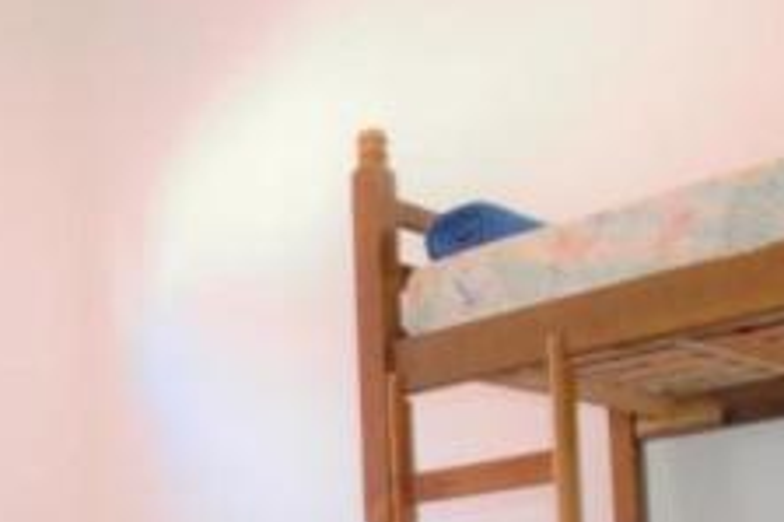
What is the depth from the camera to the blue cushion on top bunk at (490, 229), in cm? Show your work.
Opposite edges: (427, 257), (542, 221)
True size across the line of sight ≈ 21.7 cm
Size in the image = sqrt((542 - 427)^2 + (257 - 221)^2) = 121 px
Focal length ≈ 1460 px
Depth = focal length * true size / size in the image = 1460 * 21.7 / 121 = 261.8 cm
